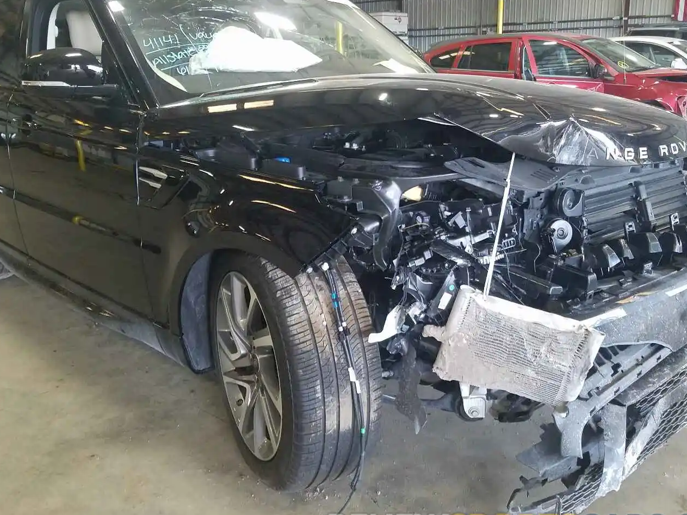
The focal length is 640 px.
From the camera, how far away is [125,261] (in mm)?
2312

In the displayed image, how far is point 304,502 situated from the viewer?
80.4 inches

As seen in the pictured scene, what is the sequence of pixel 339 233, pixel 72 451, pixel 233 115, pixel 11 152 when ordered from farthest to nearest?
pixel 11 152
pixel 72 451
pixel 233 115
pixel 339 233

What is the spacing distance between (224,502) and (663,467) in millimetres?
1475

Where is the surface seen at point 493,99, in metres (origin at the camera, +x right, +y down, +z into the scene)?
(0.41, -0.43, 1.72)

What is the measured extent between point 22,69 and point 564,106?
215cm

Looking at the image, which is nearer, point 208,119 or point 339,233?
point 339,233

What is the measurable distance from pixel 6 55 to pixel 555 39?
23.4ft

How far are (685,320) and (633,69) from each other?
7.23 meters

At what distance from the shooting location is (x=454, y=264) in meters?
1.75

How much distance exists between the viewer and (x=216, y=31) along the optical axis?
7.83 ft

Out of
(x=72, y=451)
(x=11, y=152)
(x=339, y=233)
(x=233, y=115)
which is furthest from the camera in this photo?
(x=11, y=152)

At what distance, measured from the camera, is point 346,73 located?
8.10ft

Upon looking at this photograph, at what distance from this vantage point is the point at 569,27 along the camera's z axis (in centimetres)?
1750

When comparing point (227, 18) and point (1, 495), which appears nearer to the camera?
point (1, 495)

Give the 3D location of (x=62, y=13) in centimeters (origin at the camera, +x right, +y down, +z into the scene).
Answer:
(-121, -105, 269)

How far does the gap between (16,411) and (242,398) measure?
110 cm

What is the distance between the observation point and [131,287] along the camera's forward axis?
92.2 inches

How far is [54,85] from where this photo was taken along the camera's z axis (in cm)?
227

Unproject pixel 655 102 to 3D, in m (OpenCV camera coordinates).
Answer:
(3.69, -1.84, 7.48)

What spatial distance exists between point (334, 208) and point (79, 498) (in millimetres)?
1303

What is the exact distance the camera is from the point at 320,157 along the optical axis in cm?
181

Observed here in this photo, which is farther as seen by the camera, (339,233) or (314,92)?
(314,92)
